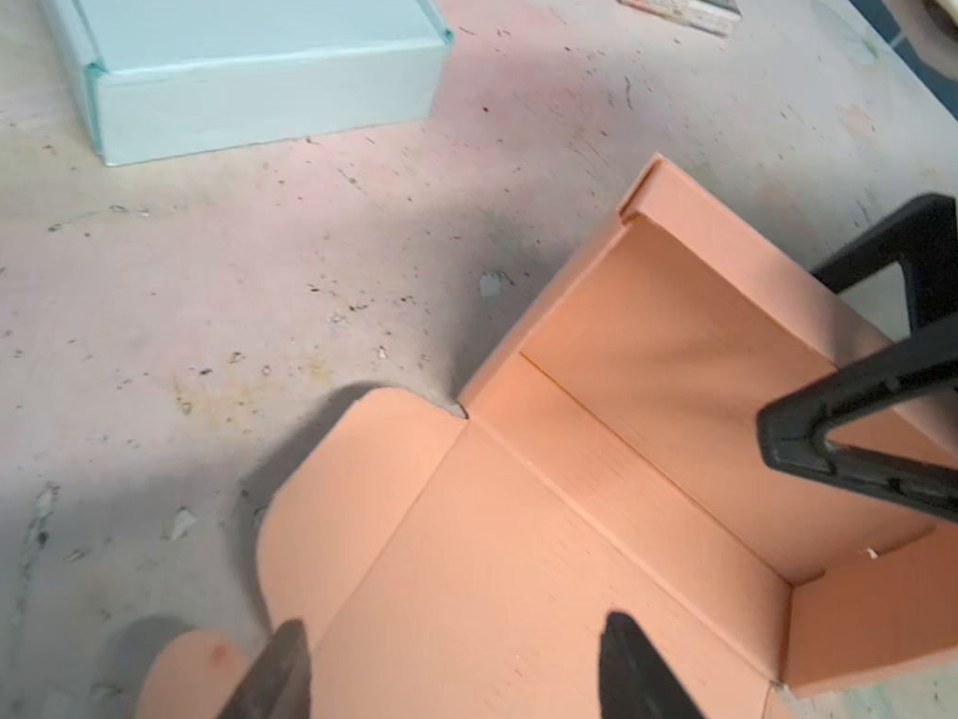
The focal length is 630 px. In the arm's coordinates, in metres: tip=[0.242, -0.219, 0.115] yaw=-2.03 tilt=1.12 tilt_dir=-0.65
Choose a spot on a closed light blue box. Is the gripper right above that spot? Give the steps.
Closed light blue box: pixel (236, 16)
Going straight down, the gripper lands at: (304, 705)
Offset right in the image ≈ -0.061 m
Offset up in the image ≈ 0.212 m
Image right, in the arm's axes = (cos(yaw), sin(yaw)) = (cos(-2.03), sin(-2.03)) = (-0.443, -0.896)
Image up, in the arm's axes = (-sin(yaw), cos(yaw)) = (0.896, -0.443)
Move = offset right × image right + offset up × image up = -0.061 × (-0.443, -0.896) + 0.212 × (0.896, -0.443) = (0.217, -0.039) m
New position = tip + move = (0.242, -0.219) + (0.217, -0.039) = (0.459, -0.258) m
Distance to move = √(0.217² + (-0.039)²) = 0.220 m
Lined up (within 0.02 m)? 0.220 ≥ 0.02, so no
